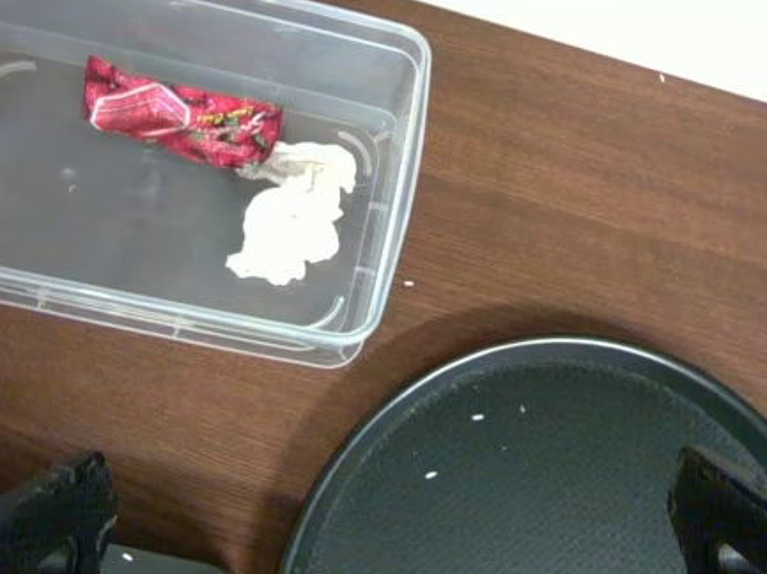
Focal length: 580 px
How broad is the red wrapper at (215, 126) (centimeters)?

Roughly 4.4 cm.

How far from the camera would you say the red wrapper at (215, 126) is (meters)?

0.381 m, roughly.

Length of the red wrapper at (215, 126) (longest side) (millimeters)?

133 mm, roughly.

